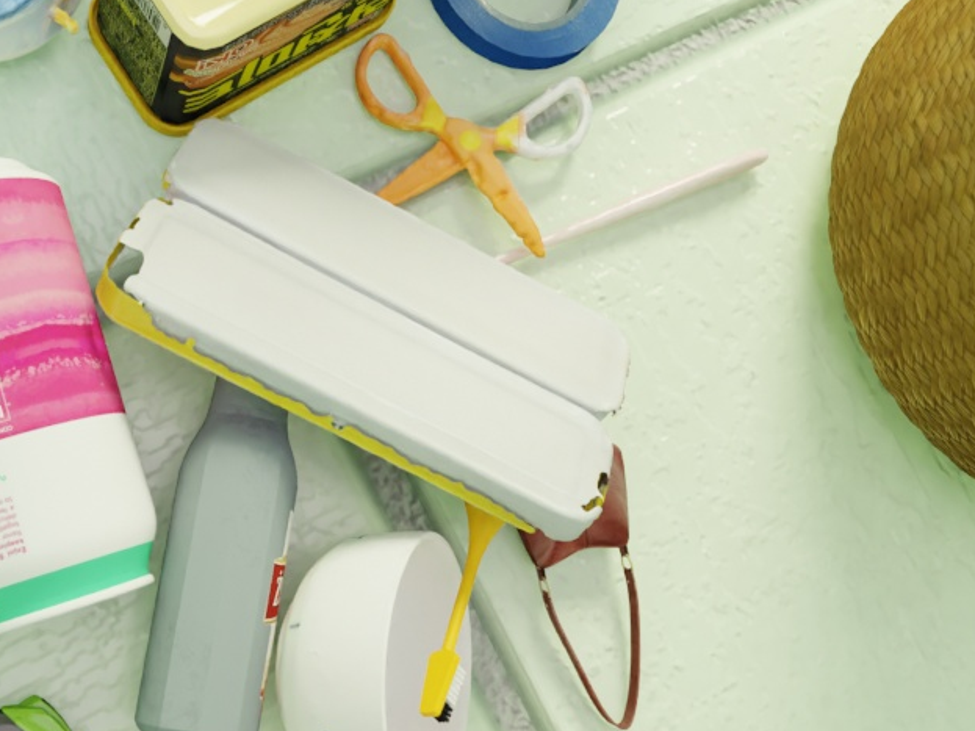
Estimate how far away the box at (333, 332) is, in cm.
56.7
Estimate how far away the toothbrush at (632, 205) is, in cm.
65.1
